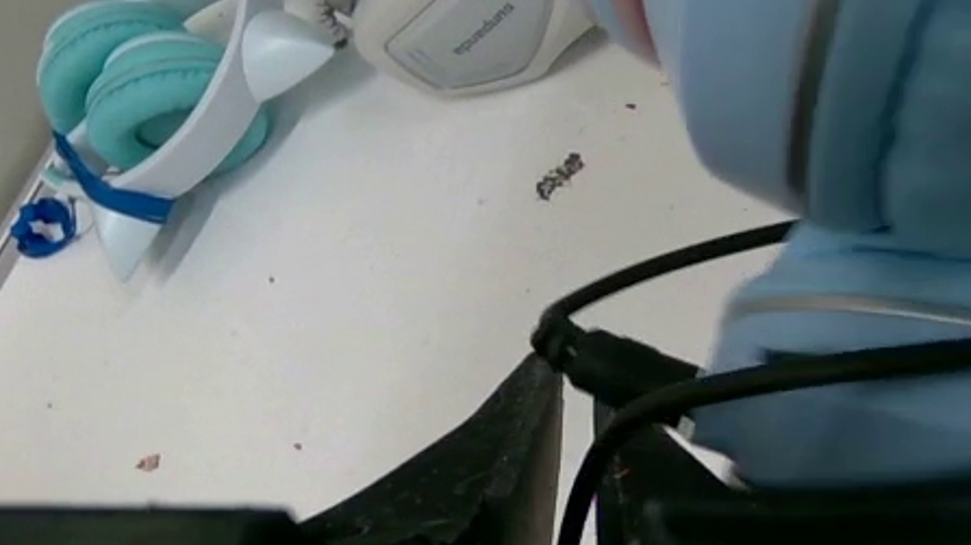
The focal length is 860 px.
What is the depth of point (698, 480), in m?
0.092
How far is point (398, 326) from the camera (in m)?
0.423
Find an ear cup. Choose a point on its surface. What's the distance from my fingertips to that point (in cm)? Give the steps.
Where the fingertips would meet: at (573, 381), depth ≈ 14.9 cm
Ear cup: at (83, 37), depth ≈ 43.8 cm
Forward = object depth - fingertip depth = 43.8 - 14.9 = 28.9 cm
Right of the fingertips ≈ -26.6 cm
Down from the fingertips ≈ -14.5 cm
Distance = √(forward² + right² + down²) = √(28.9² + (-26.6)² + (-14.5)²) = 41.9 cm
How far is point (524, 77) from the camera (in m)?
0.425
